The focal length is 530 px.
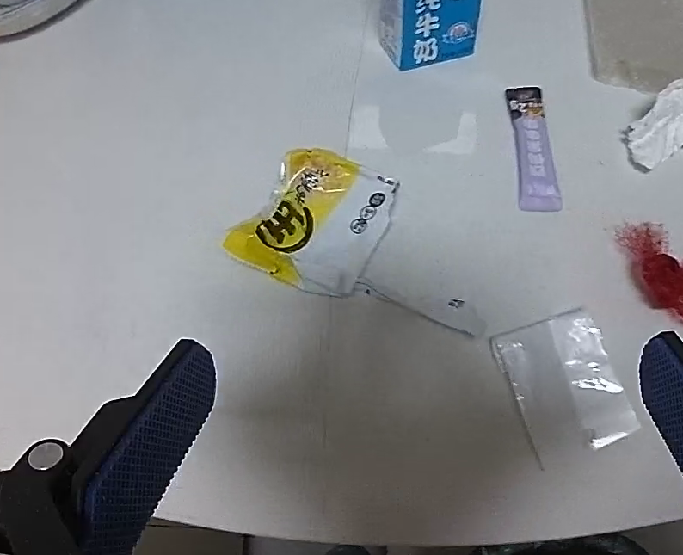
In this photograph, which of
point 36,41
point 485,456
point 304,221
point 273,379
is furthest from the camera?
point 36,41

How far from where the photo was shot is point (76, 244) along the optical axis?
0.32 meters

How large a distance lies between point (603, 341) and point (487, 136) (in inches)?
6.30

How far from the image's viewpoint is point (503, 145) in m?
0.34

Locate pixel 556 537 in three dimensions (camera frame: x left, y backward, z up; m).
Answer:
(-0.101, -0.230, -0.135)

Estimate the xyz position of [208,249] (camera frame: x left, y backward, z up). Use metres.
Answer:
(0.081, -0.317, 0.015)

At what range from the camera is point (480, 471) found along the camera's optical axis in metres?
0.25

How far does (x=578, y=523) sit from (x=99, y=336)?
11.14 inches

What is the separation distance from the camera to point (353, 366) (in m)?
0.28

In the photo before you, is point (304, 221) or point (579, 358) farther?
point (304, 221)

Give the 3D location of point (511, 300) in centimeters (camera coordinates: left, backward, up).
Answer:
(-9.5, -28.9, -1.4)

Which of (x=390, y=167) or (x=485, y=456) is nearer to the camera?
(x=485, y=456)

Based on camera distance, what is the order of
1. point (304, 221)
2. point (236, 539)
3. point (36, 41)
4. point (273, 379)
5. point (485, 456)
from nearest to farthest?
1. point (485, 456)
2. point (273, 379)
3. point (304, 221)
4. point (36, 41)
5. point (236, 539)

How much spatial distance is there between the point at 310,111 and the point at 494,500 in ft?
0.91

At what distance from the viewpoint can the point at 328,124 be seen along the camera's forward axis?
1.168 ft

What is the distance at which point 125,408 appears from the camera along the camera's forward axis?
88 mm

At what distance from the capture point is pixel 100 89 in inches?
15.35

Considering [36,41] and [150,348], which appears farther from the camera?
[36,41]

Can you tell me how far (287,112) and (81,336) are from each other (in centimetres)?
20.8

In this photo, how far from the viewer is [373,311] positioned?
293 mm

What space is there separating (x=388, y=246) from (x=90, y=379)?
195mm

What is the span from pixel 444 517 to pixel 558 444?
0.07 m

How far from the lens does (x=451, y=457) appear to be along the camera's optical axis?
255 mm
